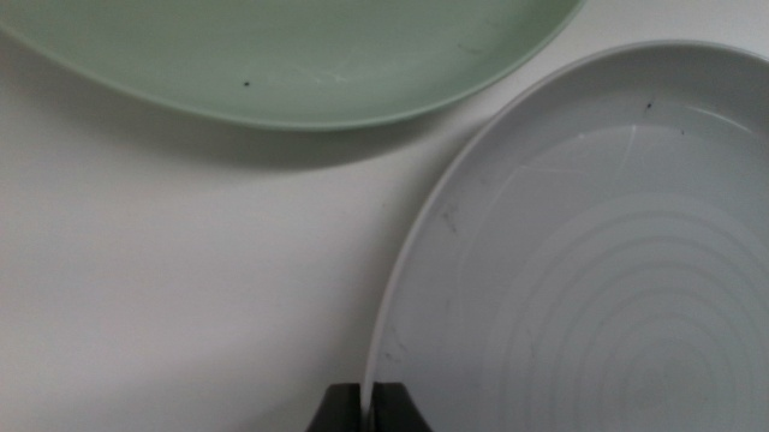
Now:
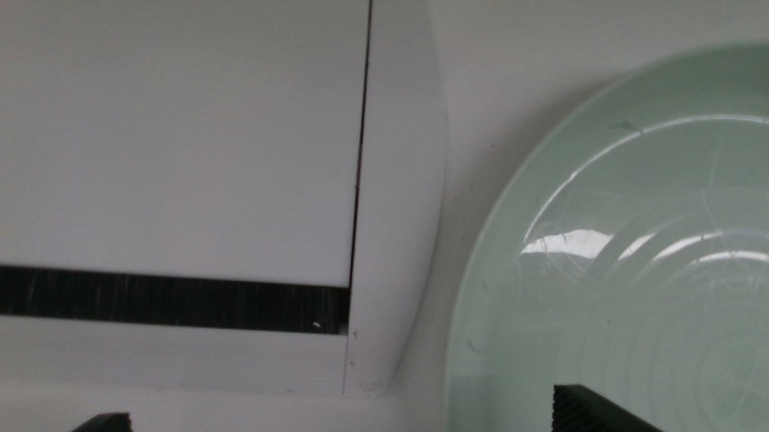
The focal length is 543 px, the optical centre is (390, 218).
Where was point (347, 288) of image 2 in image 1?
out of view
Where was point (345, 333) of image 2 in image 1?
out of view
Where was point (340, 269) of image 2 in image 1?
out of view
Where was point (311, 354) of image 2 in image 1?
out of view
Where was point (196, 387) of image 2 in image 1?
out of view
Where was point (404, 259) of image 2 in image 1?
out of view
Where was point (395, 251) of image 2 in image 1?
out of view
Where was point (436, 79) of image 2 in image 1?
out of view
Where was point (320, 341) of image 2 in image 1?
out of view
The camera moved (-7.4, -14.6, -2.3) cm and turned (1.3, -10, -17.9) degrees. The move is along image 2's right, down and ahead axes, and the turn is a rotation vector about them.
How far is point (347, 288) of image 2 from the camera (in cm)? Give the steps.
Match in image 1: out of view, so can't triangulate
Depth by eye ≈ 17.9 cm
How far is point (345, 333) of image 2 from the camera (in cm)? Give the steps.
Match in image 1: out of view, so can't triangulate
Depth by eye ≈ 17.7 cm
